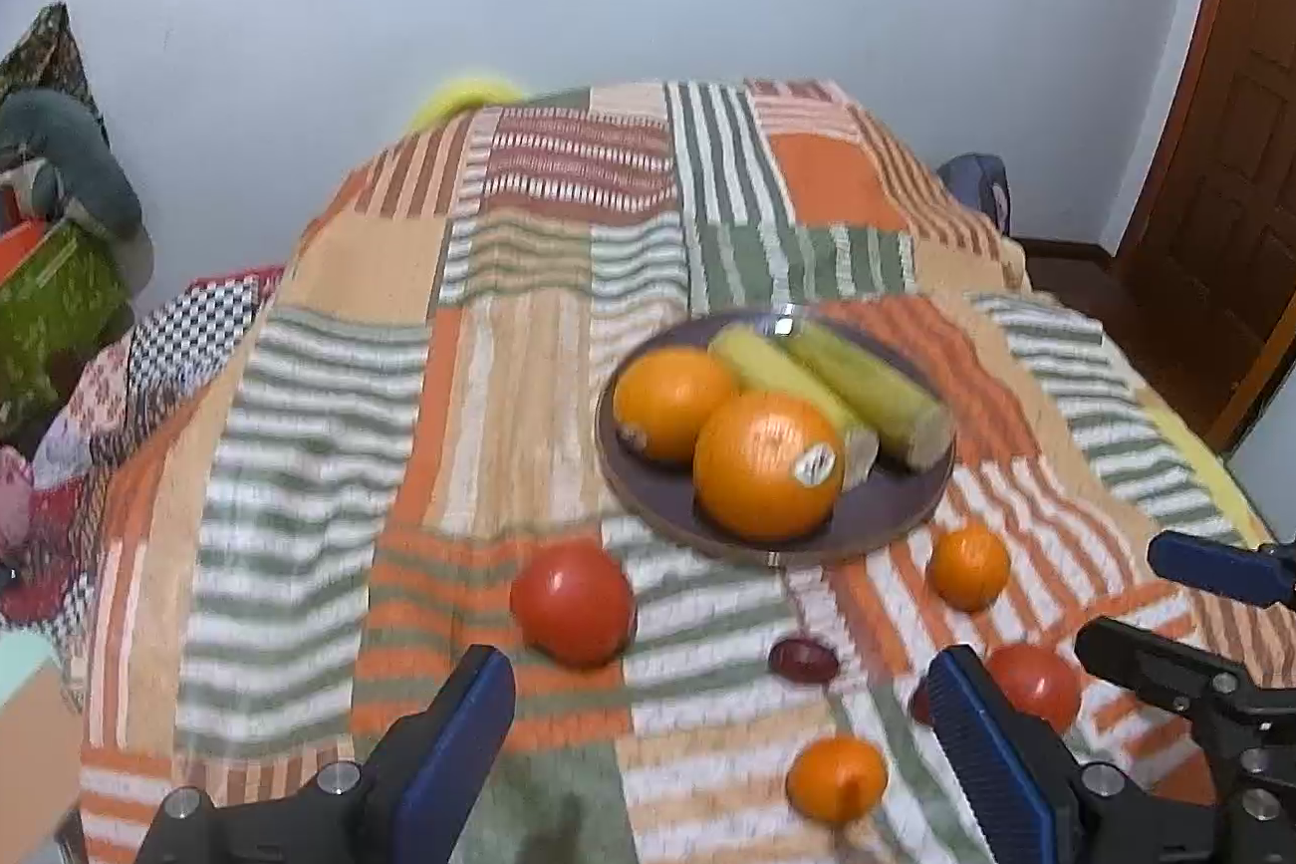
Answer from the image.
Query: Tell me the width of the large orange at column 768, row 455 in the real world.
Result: approximately 6.3 cm
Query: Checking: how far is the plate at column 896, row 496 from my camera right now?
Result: approximately 30.1 cm
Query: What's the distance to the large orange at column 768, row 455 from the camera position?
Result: approximately 25.1 cm
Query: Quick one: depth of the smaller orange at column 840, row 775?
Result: approximately 18.5 cm
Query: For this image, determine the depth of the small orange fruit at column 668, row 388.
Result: approximately 28.7 cm
